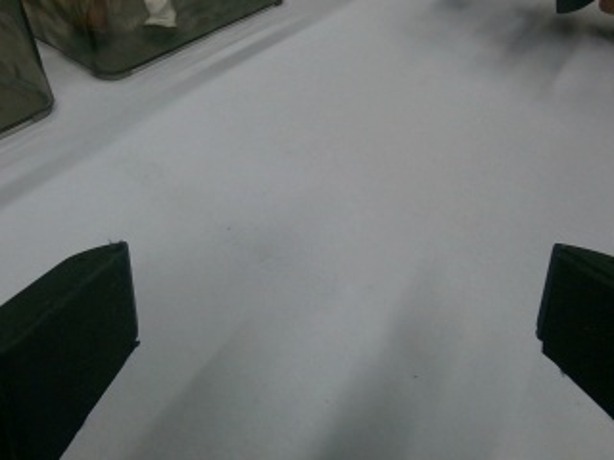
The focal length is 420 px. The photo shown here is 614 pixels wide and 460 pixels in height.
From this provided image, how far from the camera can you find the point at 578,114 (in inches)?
10.04

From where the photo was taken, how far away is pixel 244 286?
140mm

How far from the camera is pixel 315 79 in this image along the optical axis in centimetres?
22.7

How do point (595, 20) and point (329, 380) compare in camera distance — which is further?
point (595, 20)

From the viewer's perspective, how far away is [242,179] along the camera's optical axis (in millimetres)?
171

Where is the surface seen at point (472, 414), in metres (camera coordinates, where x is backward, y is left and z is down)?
(-0.126, -0.050, 0.056)

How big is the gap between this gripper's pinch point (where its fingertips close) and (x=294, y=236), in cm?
4.6

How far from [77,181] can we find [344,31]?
7.67 inches

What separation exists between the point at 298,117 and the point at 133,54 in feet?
0.278

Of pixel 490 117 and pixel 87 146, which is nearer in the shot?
pixel 87 146

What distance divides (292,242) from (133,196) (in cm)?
6.3

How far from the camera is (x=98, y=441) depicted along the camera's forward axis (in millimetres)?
105

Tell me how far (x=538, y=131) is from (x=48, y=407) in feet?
0.837

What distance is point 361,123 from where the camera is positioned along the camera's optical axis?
0.209 meters

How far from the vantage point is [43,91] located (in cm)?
16.7

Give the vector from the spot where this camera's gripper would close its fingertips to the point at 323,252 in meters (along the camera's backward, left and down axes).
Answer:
(-0.042, 0.002, 0.002)

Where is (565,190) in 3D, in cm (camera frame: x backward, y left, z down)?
(-20.5, -12.6, -1.9)

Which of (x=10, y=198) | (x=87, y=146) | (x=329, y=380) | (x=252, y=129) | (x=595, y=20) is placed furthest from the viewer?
(x=595, y=20)

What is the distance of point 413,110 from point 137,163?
0.476 ft

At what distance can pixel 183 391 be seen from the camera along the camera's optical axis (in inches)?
4.55

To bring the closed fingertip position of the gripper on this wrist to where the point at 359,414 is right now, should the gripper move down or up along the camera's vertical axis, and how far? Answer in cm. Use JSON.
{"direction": "down", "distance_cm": 4.7}

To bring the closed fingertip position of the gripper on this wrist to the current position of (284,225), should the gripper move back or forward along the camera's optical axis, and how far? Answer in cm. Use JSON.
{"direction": "forward", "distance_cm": 4.7}

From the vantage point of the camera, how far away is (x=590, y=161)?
0.224 m

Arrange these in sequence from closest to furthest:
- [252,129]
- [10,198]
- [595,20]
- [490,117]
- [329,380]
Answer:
1. [329,380]
2. [10,198]
3. [252,129]
4. [490,117]
5. [595,20]

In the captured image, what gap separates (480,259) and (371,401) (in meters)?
0.077

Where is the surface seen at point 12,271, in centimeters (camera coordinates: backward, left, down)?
(-12.9, 9.4, 1.3)

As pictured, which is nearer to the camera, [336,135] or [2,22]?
[2,22]
